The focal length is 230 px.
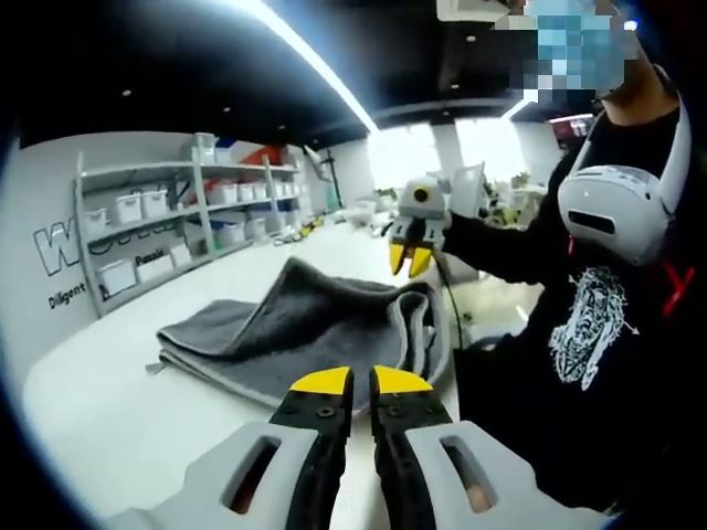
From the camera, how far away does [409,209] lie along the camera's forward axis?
0.366 m

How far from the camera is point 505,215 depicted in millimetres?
3804

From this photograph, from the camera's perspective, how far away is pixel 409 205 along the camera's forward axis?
1.187 feet

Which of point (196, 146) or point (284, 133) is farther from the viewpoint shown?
point (284, 133)

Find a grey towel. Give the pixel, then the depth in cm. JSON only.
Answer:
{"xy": [298, 316], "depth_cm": 23.3}

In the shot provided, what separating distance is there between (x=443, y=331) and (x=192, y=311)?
501mm

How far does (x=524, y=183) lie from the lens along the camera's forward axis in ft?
12.709

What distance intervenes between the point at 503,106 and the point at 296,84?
4.502 m

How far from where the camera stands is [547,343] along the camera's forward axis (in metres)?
0.212

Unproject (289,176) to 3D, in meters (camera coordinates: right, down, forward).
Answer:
(-1.495, -1.937, 4.770)

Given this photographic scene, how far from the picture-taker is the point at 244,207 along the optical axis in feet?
12.085

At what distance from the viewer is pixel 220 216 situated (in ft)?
10.370

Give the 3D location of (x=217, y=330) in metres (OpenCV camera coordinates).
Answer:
(-0.184, 0.087, 0.259)

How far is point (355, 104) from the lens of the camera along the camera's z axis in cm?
331.1

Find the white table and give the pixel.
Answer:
[111,420]

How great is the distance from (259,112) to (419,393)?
13.888 ft

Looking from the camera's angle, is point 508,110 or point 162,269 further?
point 508,110

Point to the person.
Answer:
(597, 331)

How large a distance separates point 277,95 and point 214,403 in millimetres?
3889

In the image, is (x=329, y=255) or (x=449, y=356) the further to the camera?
(x=329, y=255)
